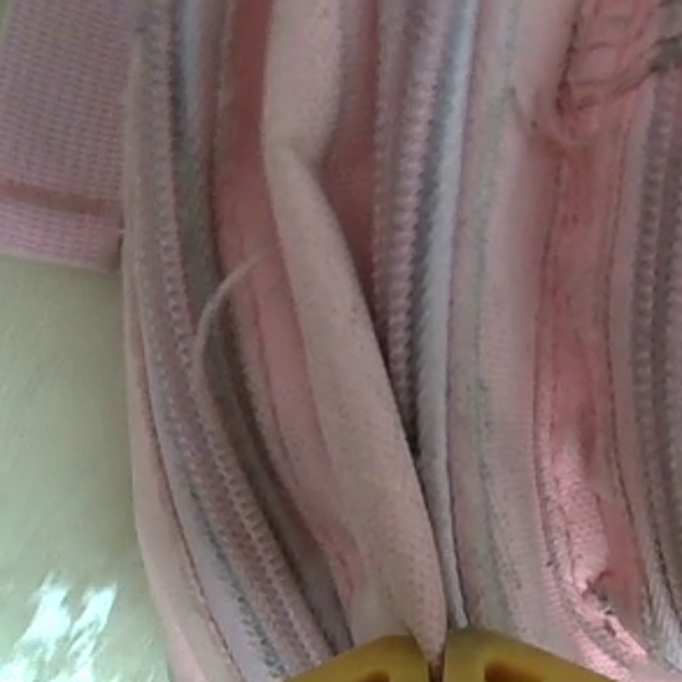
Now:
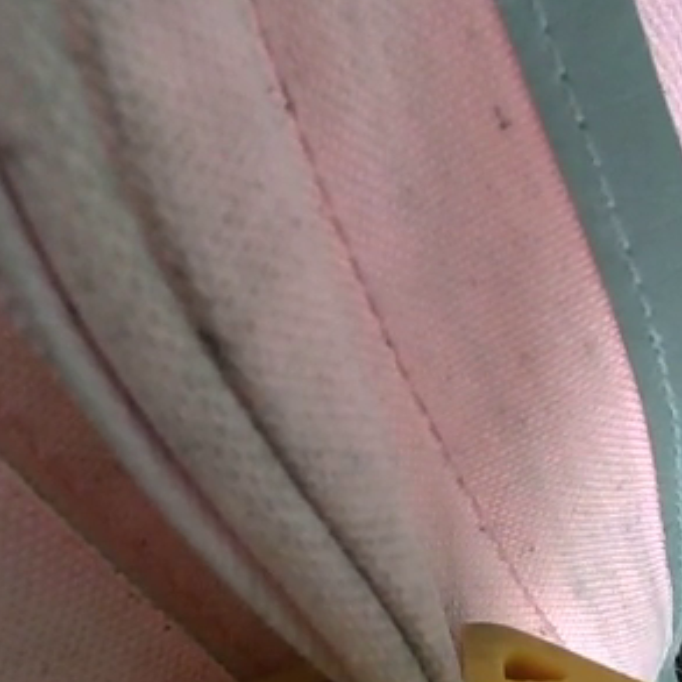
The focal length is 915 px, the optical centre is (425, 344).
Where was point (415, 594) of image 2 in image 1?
moved
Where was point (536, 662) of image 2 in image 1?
on the gripper
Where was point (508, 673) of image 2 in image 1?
on the gripper
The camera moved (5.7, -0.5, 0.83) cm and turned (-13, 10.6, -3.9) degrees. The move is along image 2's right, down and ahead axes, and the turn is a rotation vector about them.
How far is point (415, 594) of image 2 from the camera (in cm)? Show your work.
Same point in image 1: it moved, so can't triangulate
Estimated depth ≈ 7.0 cm
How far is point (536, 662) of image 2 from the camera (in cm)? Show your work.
Same point in image 1: it moves with the camera, so can't triangulate
Estimated depth ≈ 8.1 cm
